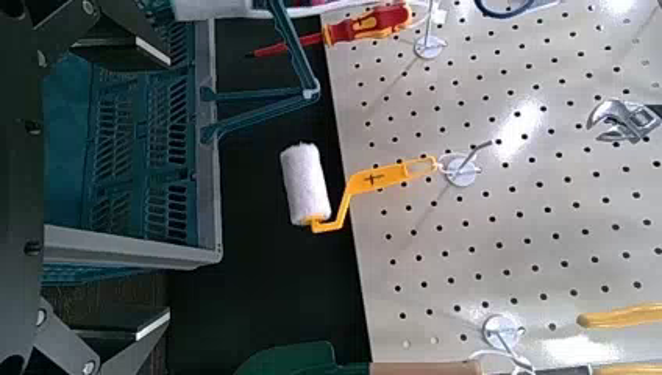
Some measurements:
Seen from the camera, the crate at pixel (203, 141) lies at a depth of 33cm.
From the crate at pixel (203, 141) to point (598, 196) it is 41cm.
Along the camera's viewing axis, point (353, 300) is 39cm out.
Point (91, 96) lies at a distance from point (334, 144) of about 29cm.
